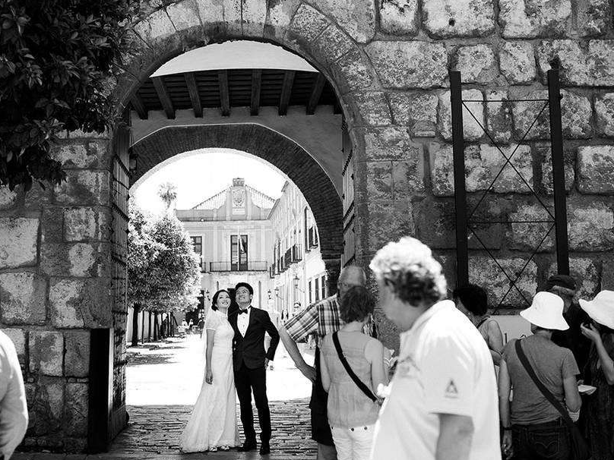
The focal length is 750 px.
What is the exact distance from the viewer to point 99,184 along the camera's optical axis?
20.2 feet

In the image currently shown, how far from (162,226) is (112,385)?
75.8 ft

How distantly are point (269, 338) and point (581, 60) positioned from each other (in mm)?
3821

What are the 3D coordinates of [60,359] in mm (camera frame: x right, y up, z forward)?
(-1981, -1041, 5982)

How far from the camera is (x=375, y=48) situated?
627cm

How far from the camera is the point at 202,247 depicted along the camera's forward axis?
6177cm

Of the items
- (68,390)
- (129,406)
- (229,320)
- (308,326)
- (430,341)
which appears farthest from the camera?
(129,406)

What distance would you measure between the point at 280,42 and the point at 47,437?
3753mm

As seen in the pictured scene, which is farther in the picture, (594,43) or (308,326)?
(594,43)

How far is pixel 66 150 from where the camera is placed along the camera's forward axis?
6164mm

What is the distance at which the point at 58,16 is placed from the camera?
4.36 meters

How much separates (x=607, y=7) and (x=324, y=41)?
2399 mm

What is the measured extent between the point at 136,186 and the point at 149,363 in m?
6.17

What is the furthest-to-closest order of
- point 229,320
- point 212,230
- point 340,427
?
1. point 212,230
2. point 229,320
3. point 340,427

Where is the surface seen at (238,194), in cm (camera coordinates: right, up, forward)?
(-583, 299, 6326)

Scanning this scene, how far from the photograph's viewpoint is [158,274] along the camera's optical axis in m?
27.1

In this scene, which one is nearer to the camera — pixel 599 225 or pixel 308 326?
pixel 308 326

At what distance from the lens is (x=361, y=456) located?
395 cm

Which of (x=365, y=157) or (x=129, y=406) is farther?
(x=129, y=406)

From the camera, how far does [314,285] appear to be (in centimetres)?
2933

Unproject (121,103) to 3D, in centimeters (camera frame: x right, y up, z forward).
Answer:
(-155, 106, 621)

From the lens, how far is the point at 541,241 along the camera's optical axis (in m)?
6.11

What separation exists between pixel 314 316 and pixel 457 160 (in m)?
1.62
